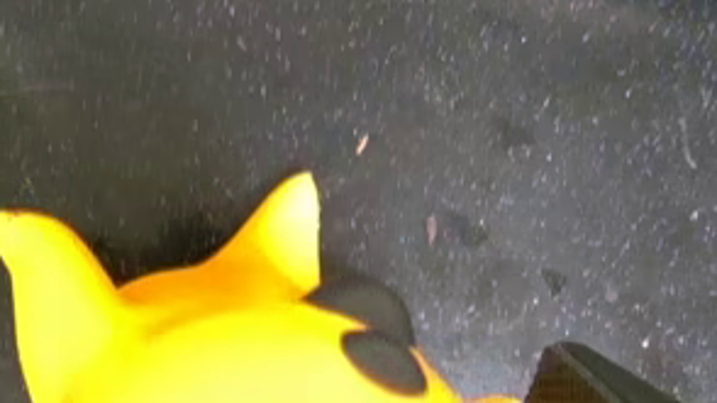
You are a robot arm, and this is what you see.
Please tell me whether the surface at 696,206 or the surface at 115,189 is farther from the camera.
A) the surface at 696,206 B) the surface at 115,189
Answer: A
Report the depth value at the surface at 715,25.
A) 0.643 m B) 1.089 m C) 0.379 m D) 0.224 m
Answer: D
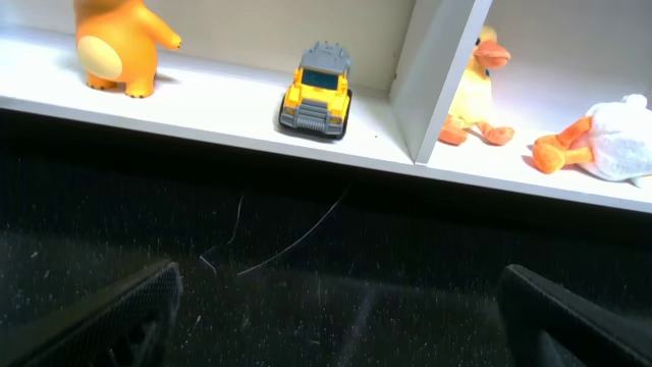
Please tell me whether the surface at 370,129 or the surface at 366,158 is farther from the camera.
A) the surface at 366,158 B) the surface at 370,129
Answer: B
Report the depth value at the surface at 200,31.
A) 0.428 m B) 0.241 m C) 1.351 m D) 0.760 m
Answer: A
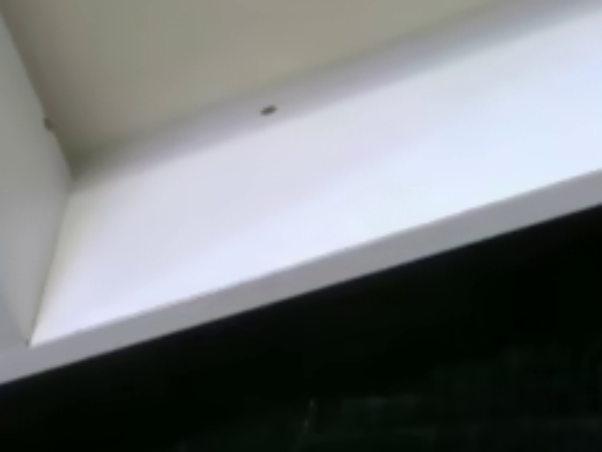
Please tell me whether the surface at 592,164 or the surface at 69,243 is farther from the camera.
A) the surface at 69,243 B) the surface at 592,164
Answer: A
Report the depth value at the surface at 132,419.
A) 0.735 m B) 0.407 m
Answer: B
